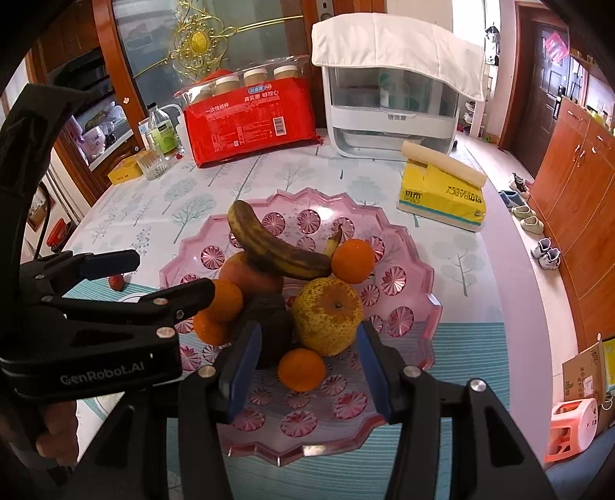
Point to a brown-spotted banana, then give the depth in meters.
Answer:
[276,249], 0.210 meters

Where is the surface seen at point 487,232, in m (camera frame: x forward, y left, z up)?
(0.287, -0.280, 0.050)

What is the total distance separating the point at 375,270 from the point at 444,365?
128 mm

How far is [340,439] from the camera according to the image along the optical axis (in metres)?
0.12

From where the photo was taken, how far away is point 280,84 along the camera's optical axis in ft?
1.25

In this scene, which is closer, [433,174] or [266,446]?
[266,446]

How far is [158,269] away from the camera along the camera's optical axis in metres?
0.32

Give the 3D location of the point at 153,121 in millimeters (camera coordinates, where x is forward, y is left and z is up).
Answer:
(489, 462, 428)

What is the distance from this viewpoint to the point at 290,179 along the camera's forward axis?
406 mm

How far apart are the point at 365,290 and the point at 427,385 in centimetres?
17.0

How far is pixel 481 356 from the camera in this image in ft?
0.63

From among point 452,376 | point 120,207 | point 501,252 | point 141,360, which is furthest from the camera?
point 120,207

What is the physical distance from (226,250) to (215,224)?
0.113 ft

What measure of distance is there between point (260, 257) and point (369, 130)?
1.014 feet

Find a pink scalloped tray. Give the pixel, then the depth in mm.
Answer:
(408, 319), 186 mm

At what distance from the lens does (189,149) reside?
0.54 metres

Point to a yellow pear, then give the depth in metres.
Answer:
[327,314], 0.183 metres

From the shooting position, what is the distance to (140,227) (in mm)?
395

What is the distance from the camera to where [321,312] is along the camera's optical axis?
18.4 centimetres

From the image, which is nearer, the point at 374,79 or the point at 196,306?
the point at 196,306
